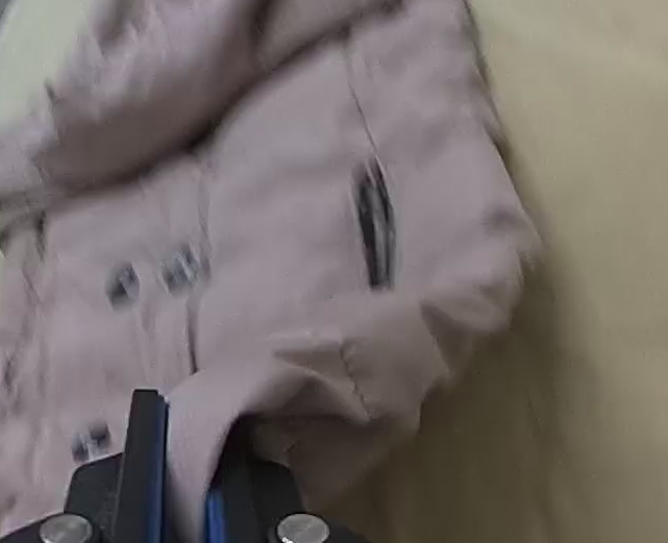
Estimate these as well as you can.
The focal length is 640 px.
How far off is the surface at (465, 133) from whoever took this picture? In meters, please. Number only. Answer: 0.280
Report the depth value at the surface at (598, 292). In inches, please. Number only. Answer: 9.2
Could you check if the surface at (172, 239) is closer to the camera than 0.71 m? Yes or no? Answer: Yes
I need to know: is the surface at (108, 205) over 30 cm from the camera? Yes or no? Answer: Yes
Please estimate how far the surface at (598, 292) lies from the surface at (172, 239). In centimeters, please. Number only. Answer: 24.8
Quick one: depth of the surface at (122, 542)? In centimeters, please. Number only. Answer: 8.1
